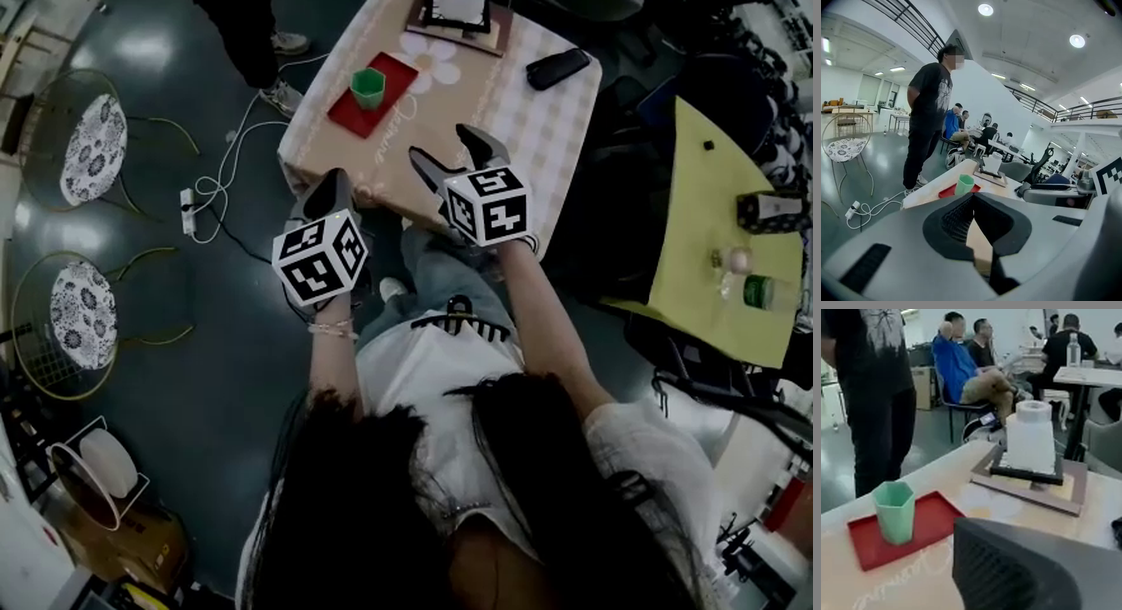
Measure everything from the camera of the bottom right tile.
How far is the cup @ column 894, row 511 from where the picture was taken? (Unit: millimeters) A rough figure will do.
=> 291 mm
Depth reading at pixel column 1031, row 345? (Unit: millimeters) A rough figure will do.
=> 2854 mm
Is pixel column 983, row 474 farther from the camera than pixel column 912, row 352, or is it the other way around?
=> Pixel column 912, row 352
